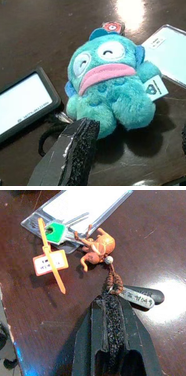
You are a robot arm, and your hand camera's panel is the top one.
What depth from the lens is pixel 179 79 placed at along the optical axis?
0.201m

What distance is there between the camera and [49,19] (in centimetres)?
31.4

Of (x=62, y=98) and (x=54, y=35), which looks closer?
(x=62, y=98)

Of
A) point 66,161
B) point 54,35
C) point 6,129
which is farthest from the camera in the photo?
point 54,35

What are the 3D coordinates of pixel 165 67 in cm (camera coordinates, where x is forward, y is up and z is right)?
(21.3, 2.6, 7.4)

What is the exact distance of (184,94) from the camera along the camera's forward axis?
192 millimetres

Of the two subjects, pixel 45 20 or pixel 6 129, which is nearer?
pixel 6 129

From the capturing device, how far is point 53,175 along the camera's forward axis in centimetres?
6.9

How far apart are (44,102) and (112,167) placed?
0.313 feet

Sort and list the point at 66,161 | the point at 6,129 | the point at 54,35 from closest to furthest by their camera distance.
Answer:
the point at 66,161
the point at 6,129
the point at 54,35

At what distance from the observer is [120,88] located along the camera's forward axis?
0.161 metres

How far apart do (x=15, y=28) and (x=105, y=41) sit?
0.618ft

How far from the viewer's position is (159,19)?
253 mm

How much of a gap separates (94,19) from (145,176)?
0.207m

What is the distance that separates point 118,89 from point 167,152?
0.218 feet

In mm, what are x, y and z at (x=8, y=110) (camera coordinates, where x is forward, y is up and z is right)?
(230, -18, -86)

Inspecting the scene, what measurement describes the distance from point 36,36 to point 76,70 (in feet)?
0.454

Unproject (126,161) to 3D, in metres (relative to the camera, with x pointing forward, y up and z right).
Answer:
(0.175, -0.057, 0.028)

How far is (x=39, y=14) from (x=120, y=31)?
141 mm

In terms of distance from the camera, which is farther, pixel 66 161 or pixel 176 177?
pixel 176 177

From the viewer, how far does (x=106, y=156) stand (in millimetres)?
181

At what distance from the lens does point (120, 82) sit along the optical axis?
0.536ft

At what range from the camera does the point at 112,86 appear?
0.536 ft
